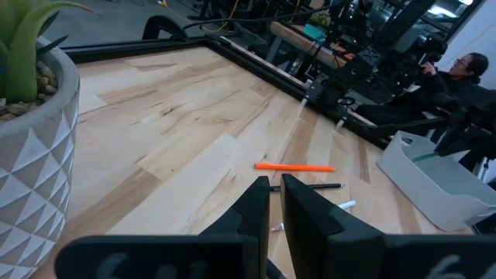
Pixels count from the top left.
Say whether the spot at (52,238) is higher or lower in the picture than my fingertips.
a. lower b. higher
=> a.
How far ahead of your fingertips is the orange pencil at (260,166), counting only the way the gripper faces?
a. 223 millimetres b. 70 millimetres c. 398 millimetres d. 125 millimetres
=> a.
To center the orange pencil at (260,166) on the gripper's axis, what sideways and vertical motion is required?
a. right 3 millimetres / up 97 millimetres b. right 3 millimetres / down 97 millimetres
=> b.
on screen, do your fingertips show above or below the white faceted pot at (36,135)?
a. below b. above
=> a.
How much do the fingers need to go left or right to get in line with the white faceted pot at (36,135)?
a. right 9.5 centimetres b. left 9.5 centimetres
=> b.
